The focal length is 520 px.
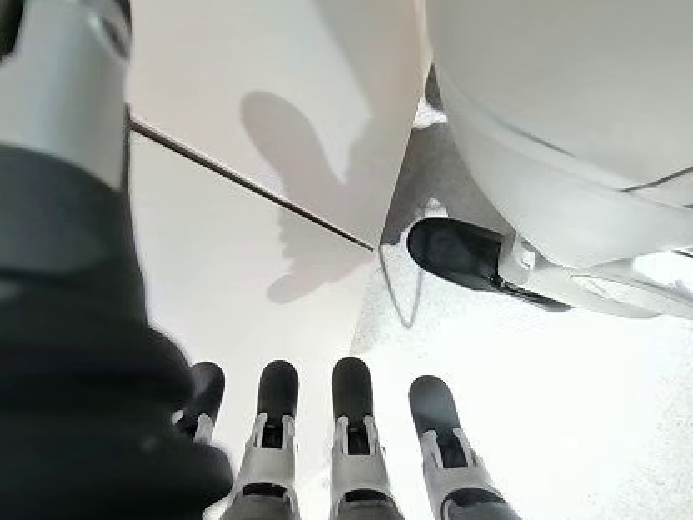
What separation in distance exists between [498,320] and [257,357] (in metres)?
0.34

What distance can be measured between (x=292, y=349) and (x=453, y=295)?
0.27 m

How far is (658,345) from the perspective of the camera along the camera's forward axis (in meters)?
0.54

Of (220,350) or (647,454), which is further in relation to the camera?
(647,454)

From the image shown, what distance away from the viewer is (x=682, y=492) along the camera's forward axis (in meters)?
0.53

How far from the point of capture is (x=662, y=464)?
537mm

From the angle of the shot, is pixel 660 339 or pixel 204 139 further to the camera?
pixel 660 339

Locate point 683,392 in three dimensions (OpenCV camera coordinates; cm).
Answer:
(31.6, 12.7, 53.5)

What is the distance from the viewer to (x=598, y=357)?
547mm

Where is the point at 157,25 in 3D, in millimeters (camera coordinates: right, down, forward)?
(-52, -64, 144)

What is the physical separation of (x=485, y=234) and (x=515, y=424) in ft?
0.65

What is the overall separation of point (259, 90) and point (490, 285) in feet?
1.27

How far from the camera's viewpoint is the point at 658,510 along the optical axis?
0.54 meters

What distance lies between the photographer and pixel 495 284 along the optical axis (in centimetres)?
53.5

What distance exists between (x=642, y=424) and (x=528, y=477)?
11.8 centimetres

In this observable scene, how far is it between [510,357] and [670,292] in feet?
0.92

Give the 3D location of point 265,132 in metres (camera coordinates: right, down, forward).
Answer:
(-0.035, -0.055, 0.223)

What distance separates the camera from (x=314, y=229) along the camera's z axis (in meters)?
0.32

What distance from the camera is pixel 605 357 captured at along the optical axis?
0.55 m

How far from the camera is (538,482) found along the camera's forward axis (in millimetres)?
556
